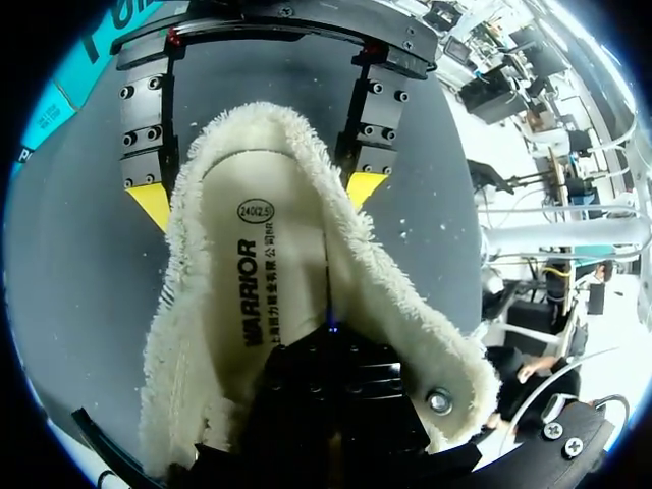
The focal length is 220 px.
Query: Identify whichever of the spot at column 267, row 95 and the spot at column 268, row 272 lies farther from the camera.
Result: spot at column 267, row 95
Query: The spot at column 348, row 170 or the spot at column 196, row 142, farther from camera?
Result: spot at column 348, row 170
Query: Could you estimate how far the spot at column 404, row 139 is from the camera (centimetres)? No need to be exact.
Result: 16
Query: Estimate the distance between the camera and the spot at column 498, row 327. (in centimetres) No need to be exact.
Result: 125
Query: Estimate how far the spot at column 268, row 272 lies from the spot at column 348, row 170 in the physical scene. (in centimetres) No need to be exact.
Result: 6
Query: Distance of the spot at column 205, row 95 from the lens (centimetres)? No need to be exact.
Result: 10
